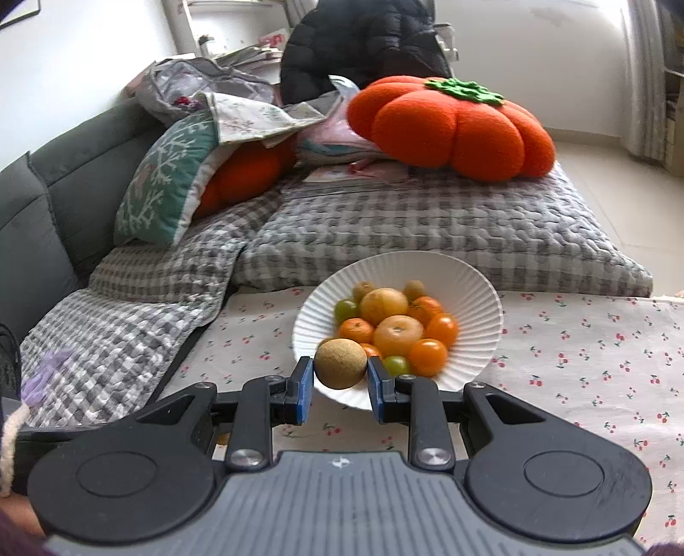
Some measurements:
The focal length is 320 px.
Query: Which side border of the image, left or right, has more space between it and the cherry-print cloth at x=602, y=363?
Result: left
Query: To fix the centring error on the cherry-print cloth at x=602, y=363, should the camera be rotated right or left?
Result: right
